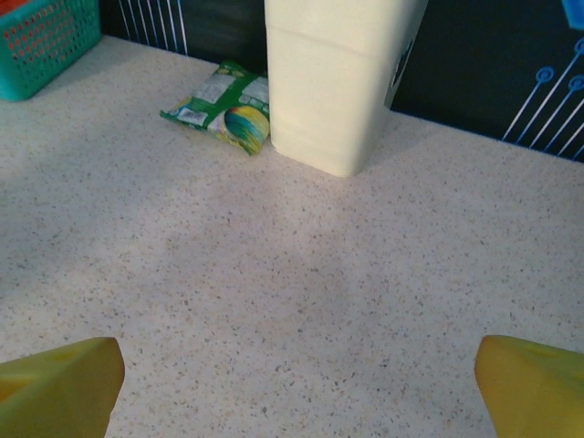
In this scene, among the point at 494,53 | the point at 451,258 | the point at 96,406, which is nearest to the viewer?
the point at 96,406

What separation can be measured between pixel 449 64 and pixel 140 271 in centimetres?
43.5

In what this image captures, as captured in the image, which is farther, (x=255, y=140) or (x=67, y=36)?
(x=67, y=36)

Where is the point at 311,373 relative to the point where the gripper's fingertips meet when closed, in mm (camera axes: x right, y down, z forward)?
(13, 85, 190)

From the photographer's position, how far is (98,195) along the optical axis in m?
0.38

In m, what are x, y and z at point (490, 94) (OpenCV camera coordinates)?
(0.254, -0.165, 0.456)

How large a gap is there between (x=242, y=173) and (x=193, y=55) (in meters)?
0.29

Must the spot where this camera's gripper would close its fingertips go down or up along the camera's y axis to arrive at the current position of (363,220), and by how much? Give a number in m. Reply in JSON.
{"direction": "up", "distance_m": 0.037}

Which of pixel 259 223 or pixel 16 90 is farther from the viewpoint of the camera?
pixel 16 90

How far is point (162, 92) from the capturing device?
0.50 metres

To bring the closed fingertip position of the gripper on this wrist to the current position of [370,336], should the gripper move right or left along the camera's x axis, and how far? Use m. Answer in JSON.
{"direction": "right", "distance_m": 0.065}

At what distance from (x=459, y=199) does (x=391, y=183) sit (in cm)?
7.9

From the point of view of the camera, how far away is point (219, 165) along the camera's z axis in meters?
0.42

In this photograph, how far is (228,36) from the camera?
0.53 meters

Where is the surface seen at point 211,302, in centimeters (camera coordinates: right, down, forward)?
(-7.2, 7.0, 31.4)

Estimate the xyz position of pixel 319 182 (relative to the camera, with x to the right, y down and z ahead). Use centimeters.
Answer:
(3.0, -4.5, 40.9)

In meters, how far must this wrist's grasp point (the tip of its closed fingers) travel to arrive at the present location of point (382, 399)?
0.22

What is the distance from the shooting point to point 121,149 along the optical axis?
1.391 ft

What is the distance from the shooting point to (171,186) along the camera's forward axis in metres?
0.39

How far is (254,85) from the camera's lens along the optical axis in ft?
1.55

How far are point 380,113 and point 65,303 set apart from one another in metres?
0.35

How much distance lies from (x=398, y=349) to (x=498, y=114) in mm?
356

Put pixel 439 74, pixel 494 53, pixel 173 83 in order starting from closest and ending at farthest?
pixel 494 53
pixel 439 74
pixel 173 83

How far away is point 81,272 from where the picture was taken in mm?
325

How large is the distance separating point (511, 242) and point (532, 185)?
0.337ft

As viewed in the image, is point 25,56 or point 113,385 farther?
point 25,56

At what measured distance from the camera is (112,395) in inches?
3.54
